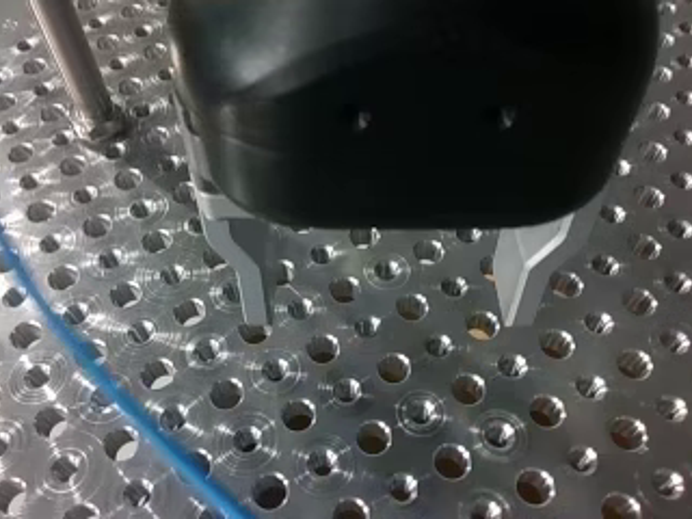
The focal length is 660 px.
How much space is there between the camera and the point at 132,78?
0.795 ft

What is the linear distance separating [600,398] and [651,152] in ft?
0.31

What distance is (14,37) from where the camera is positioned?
257 mm

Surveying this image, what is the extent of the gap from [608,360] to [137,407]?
0.12 m

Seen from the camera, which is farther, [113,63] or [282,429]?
[113,63]

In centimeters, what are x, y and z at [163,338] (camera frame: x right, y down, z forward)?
(-5.1, 2.2, 18.1)

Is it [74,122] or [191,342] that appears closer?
[191,342]

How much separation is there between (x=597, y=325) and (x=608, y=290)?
0.01m

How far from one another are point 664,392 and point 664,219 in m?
0.06

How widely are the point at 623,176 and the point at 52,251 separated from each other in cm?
17.9

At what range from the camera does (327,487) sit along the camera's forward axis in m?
0.16

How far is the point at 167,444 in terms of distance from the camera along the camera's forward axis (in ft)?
0.54

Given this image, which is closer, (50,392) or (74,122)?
(50,392)

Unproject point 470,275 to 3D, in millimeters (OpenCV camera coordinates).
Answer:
(36, 5, 191)

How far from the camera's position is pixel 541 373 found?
0.569 feet

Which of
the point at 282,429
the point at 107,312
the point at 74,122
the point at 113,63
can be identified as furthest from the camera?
the point at 113,63

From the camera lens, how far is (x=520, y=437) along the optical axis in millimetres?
163

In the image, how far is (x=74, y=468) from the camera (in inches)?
6.36

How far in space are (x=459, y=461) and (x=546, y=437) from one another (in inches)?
0.88

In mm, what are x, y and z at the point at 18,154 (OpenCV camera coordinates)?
(-110, -35, 222)

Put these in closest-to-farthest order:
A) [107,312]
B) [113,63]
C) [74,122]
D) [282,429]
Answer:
1. [282,429]
2. [107,312]
3. [74,122]
4. [113,63]

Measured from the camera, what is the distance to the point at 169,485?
0.519 feet

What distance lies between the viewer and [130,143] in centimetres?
22.4
